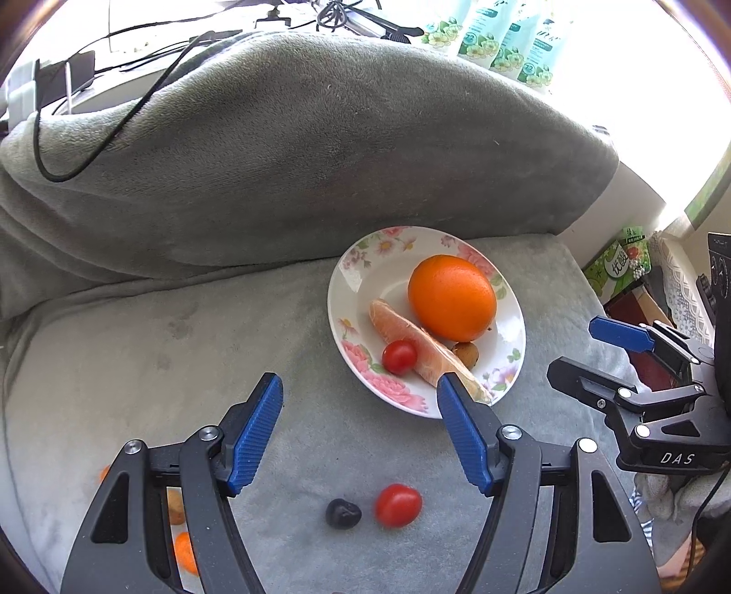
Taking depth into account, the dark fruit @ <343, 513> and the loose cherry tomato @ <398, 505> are 4 cm apart.
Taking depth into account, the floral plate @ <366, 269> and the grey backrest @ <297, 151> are 12 cm apart.
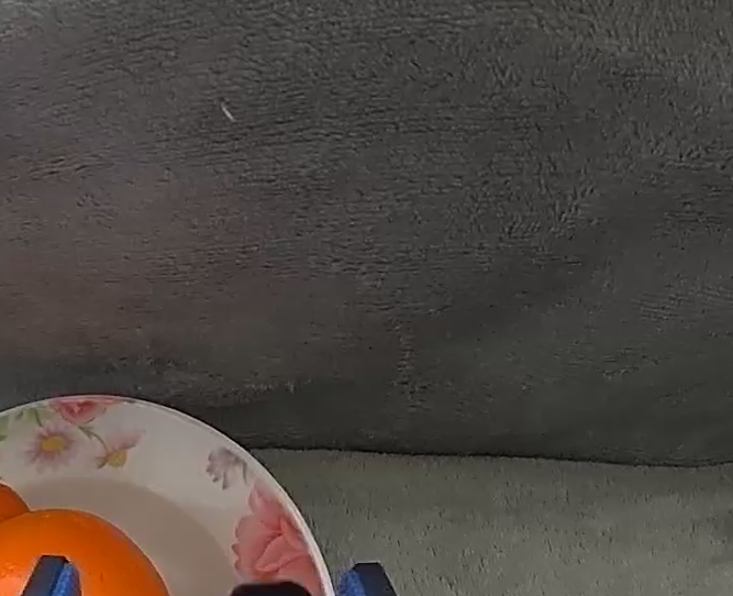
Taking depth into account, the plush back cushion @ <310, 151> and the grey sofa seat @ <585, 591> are 15 cm apart.
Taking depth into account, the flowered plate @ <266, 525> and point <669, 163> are 14 cm apart.
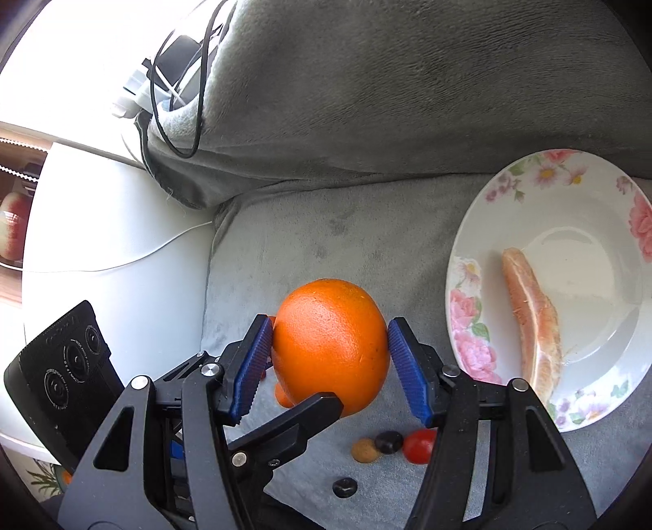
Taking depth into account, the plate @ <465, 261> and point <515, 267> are 4 cm apart.
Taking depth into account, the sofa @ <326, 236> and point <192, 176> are 23 cm apart.
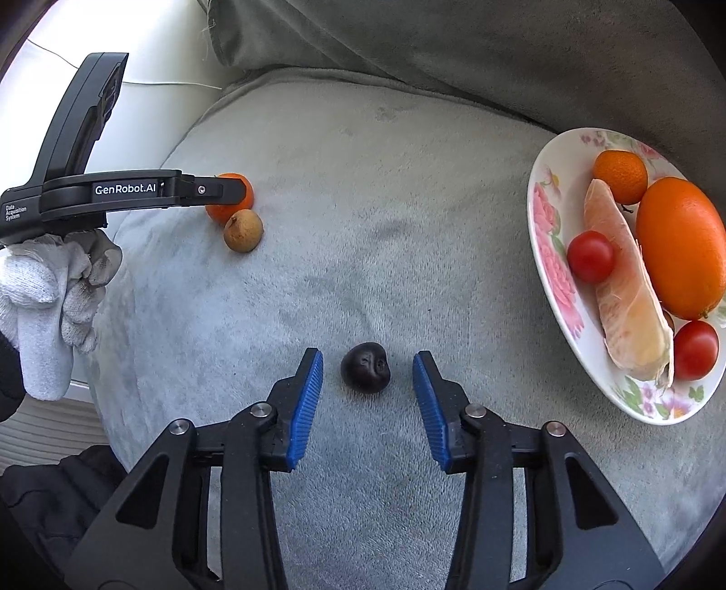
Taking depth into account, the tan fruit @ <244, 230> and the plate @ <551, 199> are 18 cm apart.
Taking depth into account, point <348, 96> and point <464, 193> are 16 cm apart.
